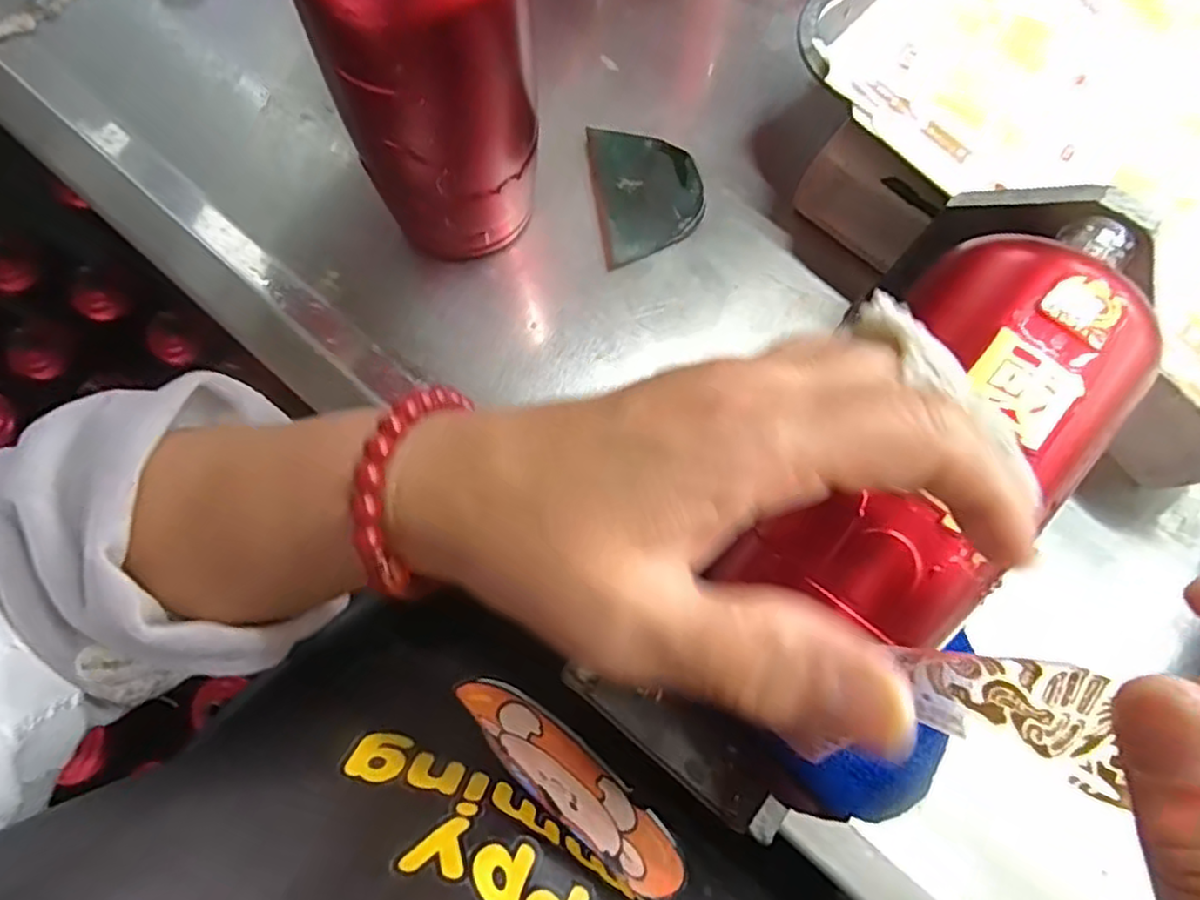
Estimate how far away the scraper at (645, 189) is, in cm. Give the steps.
Edge pixels: (612, 130), (612, 270)
Physical span ≈ 7.7 cm
Span in pixels = 270 - 130 = 140 px
Focal length ≈ 680 px
Distance = focal length * physical span / span in pixels = 680 * 7.7 / 140 = 37.4 cm
